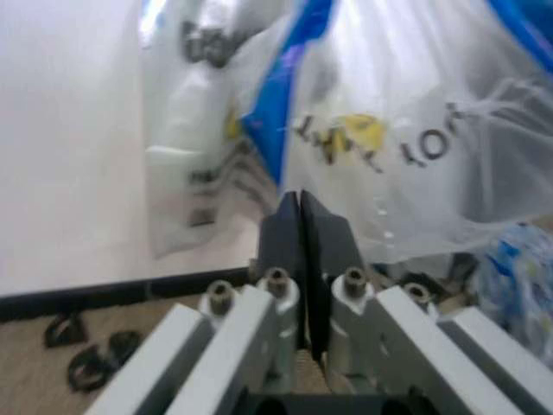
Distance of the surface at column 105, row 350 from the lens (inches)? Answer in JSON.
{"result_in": 20.3}
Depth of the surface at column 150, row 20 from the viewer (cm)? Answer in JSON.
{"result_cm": 30.5}
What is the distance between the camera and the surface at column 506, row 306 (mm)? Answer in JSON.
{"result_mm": 968}
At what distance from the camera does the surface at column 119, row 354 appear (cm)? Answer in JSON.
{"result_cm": 51.9}
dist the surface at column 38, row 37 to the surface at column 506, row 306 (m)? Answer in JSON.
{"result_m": 1.307}
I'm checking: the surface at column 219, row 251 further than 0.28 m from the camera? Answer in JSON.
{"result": true}
